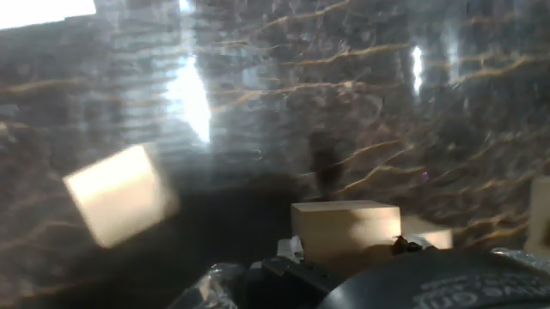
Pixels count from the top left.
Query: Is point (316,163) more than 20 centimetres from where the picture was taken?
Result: yes
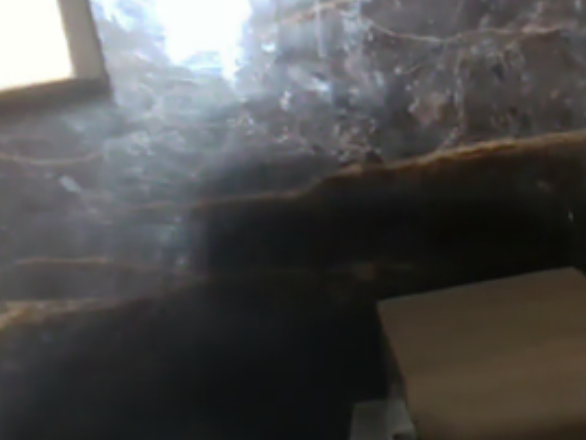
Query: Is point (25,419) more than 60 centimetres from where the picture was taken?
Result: no
